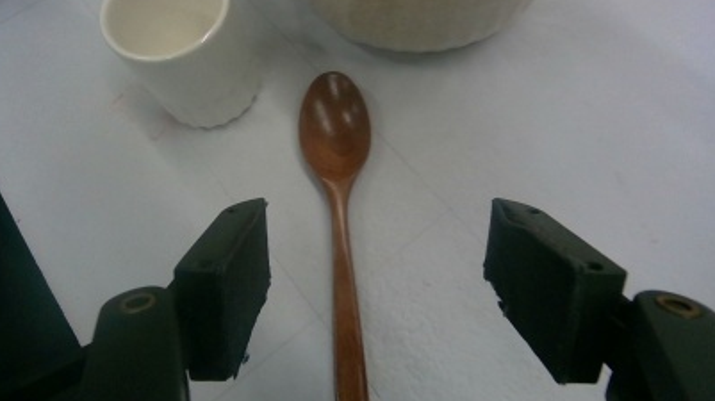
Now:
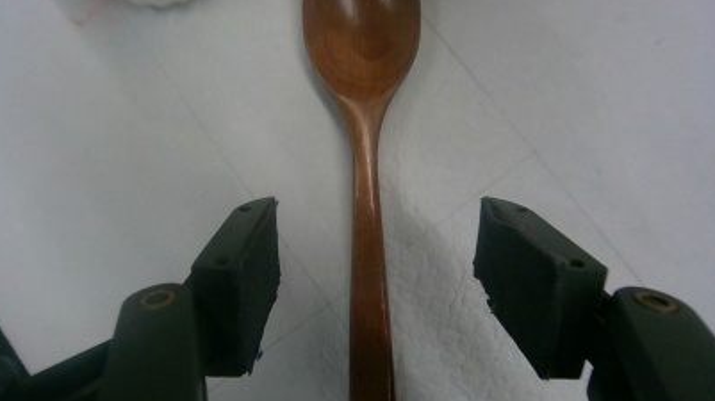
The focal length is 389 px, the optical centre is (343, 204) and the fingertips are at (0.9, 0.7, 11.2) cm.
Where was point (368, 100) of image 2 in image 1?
[340, 180]
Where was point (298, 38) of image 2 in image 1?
[296, 145]
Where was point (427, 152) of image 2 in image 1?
[380, 212]
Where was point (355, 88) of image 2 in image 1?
[332, 173]
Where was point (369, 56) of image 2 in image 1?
[341, 153]
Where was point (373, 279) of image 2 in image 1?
[347, 293]
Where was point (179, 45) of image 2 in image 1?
[218, 150]
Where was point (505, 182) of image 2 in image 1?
[432, 229]
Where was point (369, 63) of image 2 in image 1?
[341, 158]
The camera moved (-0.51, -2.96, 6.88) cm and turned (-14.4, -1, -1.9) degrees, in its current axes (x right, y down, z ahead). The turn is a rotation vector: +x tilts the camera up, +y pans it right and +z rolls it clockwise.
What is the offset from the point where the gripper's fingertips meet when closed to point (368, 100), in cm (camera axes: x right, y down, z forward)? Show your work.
In image 1: (340, 180)
Lens distortion: small
With the camera's turn undone = (340, 180) rotated by (14.4, 1, 1.9) degrees = (349, 78)
Shift in y = 78 - 100 = -22 px
Pixels from centre = 78 - 204 = -126 px
Depth = (focal length × move down - pixels from centre × move ahead) / shift = (389 × (-2.96) - (-126) × 6.88) / (-22) = (-1151.44 - (-866.88)) / (-22) = -284.56 / (-22) = 12.9 cm
Right of the camera = (x - centre x) × depth / focal length = (368 - 343) × 12.9 / 389 = 0.8 cm
Down from the camera = (y - centre y) × depth / focal length = (100 - 204) × 12.9 / 389 = -3.4 cm
Offset = (right, down, depth) - fingertips = (0.8, -3.4, 12.9) - (0.9, 0.7, 11.2) = (-0.1, -4.1, 1.7) cm
If I closed now, would that point be between the fingertips? no
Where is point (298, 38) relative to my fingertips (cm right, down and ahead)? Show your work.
In image 1: (296, 145)
Lens distortion: small
With the camera's turn undone = (296, 145) rotated by (14.4, 1, 1.9) degrees = (303, 37)
Shift in x = 303 - 298 = 5 px, too small to triangulate
Depth by eye ≈ 14.6 cm
Right of the camera = (x - centre x) × depth / focal length = (298 - 343) × 14.6 / 389 = -1.7 cm
Down from the camera = (y - centre y) × depth / focal length = (38 - 204) × 14.6 / 389 = -6.2 cm
Offset = (right, down, depth) - fingertips = (-1.7, -6.2, 14.6) - (0.9, 0.7, 11.2) = (-2.6, -6.9, 3.4) cm
If I closed now, would that point be between the fingertips? no
